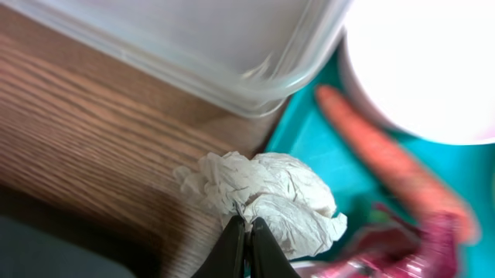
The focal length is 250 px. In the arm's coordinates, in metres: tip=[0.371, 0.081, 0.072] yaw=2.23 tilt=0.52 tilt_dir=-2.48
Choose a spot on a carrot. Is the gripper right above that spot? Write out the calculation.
Carrot: pixel (420, 190)
Going straight down, the gripper lands at: (246, 195)
Error right in the image ≈ 0.104 m
Error up in the image ≈ 0.008 m
Image right, in the arm's axes = (cos(yaw), sin(yaw)) = (cos(2.23), sin(2.23)) = (-0.612, 0.790)
Image up, in the arm's axes = (-sin(yaw), cos(yaw)) = (-0.790, -0.612)
Move = error right * image right + error up * image up = 0.104 * (-0.612, 0.790) + 0.008 * (-0.790, -0.612) = (-0.070, 0.077) m
Target = tip + move = (0.371, 0.081) + (-0.070, 0.077) = (0.301, 0.158) m
Length of the move = sqrt((-0.070)^2 + 0.077^2) = 0.104 m
Lined up (within 0.02 m)? 0.104 >= 0.02, so no
